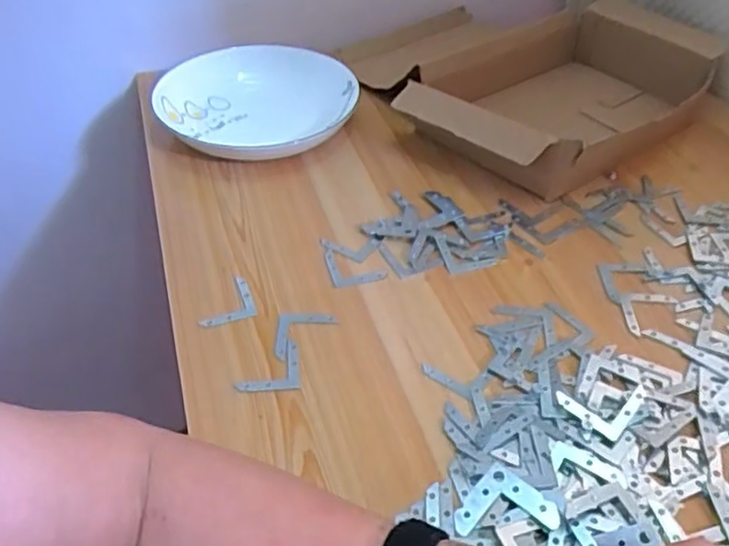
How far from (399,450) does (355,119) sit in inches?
14.65

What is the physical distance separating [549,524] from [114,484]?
22.1 cm

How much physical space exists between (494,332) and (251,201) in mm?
236

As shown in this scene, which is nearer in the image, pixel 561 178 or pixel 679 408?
pixel 679 408

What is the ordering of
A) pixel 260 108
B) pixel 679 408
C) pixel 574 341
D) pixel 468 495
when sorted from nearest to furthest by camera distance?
pixel 468 495 → pixel 679 408 → pixel 574 341 → pixel 260 108

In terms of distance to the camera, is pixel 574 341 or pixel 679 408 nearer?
pixel 679 408

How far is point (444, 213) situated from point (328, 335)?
16.6cm

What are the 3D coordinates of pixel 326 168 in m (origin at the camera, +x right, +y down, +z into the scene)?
(-0.036, -0.098, 0.611)

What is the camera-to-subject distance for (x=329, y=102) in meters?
0.68

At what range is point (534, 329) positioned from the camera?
463 mm

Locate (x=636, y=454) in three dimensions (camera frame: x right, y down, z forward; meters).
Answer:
(0.160, 0.107, 0.386)

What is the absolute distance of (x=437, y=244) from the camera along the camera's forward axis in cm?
53.0

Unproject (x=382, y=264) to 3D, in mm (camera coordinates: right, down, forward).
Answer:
(14, -7, 512)

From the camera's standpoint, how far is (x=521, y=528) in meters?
0.35

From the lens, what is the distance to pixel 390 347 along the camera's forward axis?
1.477 feet

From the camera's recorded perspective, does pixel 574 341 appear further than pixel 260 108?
No

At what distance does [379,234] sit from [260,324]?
0.13 m

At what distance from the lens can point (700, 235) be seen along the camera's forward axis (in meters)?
0.55

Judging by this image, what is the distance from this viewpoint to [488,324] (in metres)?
0.47

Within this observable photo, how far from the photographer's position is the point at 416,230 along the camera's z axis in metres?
0.54

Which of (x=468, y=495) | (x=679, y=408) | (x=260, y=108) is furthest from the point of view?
(x=260, y=108)

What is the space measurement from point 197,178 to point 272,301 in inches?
6.50

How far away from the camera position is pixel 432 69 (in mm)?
655
